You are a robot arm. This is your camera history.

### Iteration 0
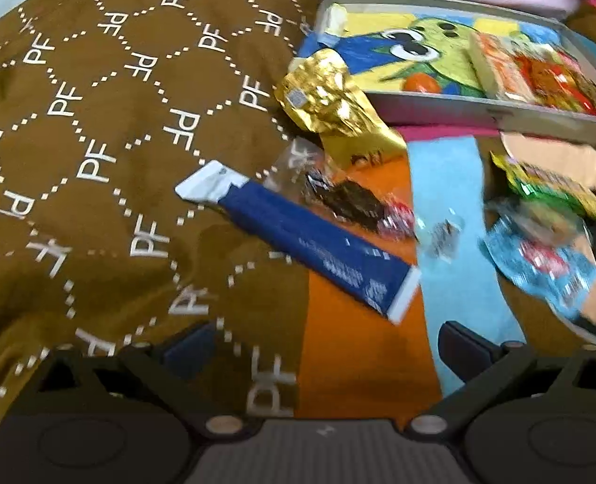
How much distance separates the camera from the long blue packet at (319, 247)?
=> 8.4 in
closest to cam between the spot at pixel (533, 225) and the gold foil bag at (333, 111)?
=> the spot at pixel (533, 225)

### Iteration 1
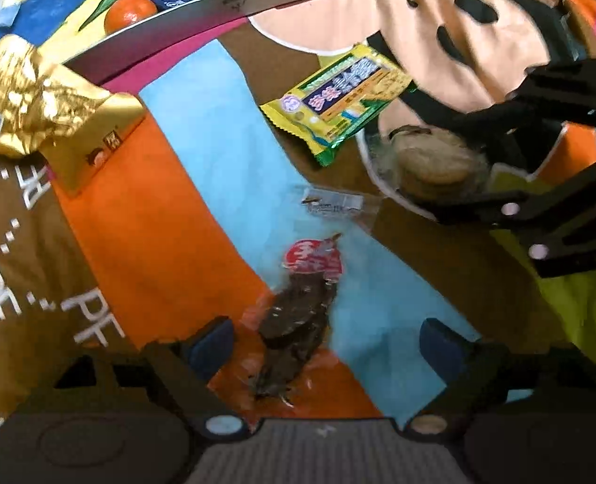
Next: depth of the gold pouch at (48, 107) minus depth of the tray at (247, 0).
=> -1.9 in
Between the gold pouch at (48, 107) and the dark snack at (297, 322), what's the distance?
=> 6.8 in

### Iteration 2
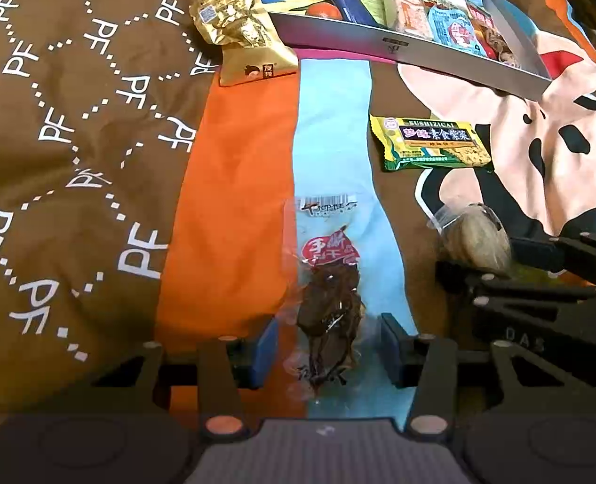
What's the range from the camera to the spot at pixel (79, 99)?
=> 8.4 in
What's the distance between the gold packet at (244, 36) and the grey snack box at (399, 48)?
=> 5.5 in
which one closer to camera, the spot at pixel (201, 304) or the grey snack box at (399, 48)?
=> the spot at pixel (201, 304)
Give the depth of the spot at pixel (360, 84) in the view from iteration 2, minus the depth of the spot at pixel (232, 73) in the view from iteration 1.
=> 3.0 in
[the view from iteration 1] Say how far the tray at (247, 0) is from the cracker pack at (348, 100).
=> 3.9 in
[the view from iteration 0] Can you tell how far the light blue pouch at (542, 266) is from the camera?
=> 7.9 in
